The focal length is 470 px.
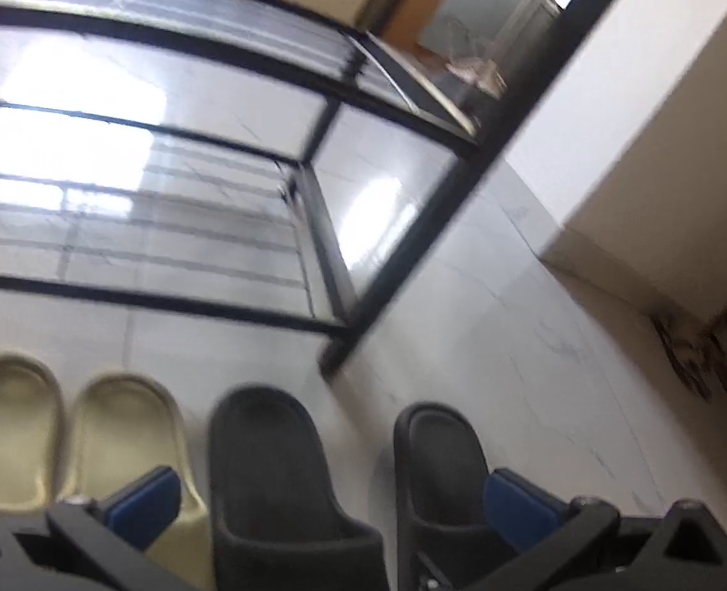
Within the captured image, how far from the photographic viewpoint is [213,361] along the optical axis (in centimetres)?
39.8

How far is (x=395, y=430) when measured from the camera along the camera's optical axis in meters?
0.429

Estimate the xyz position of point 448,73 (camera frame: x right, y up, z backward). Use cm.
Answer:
(28.0, 71.9, -138.2)

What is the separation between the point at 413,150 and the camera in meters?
1.110

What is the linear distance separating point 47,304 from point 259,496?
24.7 cm

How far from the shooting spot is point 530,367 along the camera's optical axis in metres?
0.671

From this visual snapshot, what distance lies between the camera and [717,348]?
1782mm

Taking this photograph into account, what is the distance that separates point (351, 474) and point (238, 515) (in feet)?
0.413

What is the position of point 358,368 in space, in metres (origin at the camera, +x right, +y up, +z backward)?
(-0.005, -0.075, -0.484)

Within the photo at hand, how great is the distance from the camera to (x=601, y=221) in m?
0.990

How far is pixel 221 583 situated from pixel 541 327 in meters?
0.690

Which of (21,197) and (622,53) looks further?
(622,53)

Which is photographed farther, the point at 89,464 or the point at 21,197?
the point at 21,197

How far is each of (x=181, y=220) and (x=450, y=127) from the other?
1.091 ft

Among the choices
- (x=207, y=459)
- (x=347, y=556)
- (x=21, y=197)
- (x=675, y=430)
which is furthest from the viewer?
(x=675, y=430)

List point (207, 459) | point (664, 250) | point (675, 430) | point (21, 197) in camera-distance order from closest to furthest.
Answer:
point (207, 459) → point (21, 197) → point (675, 430) → point (664, 250)

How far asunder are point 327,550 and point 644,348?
3.667ft

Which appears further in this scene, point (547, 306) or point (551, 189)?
point (551, 189)

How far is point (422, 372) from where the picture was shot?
1.748ft

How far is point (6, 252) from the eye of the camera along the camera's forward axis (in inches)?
13.85

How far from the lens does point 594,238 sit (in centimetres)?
102.1

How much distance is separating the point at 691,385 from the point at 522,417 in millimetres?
949

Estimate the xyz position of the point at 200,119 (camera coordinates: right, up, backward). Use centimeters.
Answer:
(-26.5, 30.2, -71.9)
